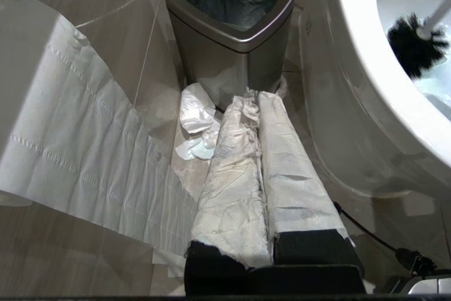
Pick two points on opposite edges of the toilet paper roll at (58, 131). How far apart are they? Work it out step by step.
Actual span: about 10.1 cm
Endpoints: (37, 202), (87, 39)
Apparent span = sqrt((87 - 37)^2 + (202 - 39)^2) = 170 px
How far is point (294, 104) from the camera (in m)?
0.896
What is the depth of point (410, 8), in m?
0.575
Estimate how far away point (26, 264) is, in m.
0.294
